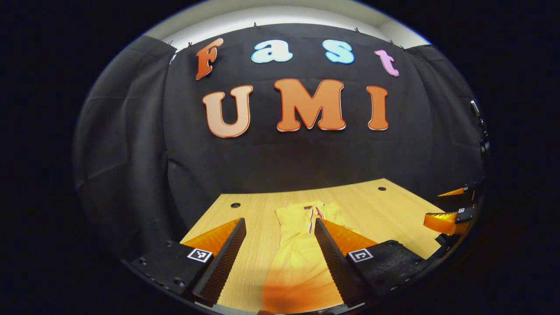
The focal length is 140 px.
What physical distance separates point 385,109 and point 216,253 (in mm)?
970

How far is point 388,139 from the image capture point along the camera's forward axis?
25.84 inches

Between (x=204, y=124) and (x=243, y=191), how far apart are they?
1.692 feet

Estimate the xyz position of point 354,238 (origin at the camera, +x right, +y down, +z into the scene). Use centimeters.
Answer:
(6.4, 7.5, 9.0)

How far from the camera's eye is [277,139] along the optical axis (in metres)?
0.728

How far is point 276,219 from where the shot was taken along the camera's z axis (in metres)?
0.525

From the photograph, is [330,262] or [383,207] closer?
[330,262]

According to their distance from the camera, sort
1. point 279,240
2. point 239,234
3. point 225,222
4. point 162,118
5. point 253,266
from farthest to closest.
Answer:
point 162,118 > point 225,222 > point 279,240 > point 253,266 > point 239,234

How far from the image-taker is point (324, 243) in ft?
0.339

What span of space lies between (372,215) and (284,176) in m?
0.521

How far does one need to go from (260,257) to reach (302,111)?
0.727m

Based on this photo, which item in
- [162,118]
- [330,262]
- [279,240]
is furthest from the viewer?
[162,118]

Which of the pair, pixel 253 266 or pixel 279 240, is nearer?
pixel 253 266

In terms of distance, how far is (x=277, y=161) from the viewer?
2.503 feet

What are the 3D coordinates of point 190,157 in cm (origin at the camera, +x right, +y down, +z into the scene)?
(-54.7, -2.6, 74.1)

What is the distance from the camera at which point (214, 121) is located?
2.320 feet

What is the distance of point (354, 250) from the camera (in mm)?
73

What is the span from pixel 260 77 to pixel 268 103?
18.6 cm

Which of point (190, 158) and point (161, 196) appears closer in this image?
point (161, 196)

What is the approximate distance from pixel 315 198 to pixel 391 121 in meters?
0.714

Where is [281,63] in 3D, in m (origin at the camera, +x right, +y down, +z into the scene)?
(0.010, -0.614, 0.593)

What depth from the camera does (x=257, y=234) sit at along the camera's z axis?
1.415 ft

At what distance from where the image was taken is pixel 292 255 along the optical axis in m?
0.312
